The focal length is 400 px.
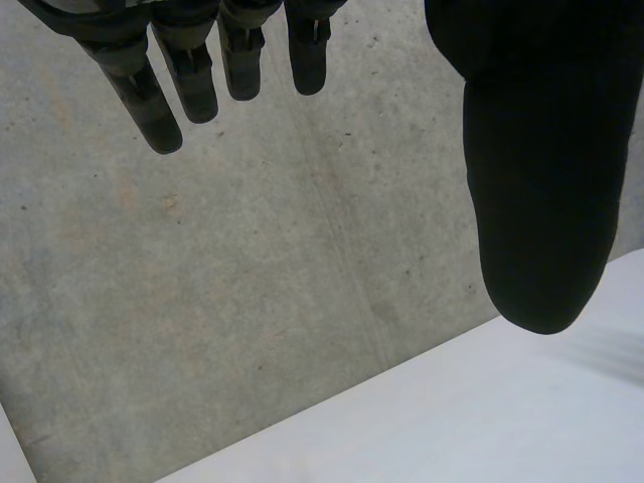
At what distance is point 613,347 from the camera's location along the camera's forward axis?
568 mm

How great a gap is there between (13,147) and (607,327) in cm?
94.5

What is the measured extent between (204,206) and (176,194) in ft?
0.155

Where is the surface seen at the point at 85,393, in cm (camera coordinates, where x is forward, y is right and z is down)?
(60.5, -36.8, 23.1)

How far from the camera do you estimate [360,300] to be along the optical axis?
0.711 m

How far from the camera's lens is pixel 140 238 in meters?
0.620

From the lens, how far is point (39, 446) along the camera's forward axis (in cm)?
59.2

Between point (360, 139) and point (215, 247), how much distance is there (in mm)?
316

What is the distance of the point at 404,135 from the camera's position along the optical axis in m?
0.728

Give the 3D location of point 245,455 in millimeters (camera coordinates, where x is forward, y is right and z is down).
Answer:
(608, -121, 326)

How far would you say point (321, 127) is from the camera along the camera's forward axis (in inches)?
27.13

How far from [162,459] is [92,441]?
11.1 centimetres

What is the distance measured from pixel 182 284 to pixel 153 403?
195mm

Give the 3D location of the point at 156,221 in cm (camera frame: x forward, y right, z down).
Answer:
(62.5, -26.4, -3.7)

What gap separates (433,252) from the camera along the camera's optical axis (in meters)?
0.745

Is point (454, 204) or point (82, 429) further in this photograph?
point (454, 204)

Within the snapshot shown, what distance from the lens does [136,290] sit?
24.41 inches

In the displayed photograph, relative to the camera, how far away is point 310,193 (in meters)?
0.686

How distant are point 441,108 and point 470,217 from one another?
8.53 inches
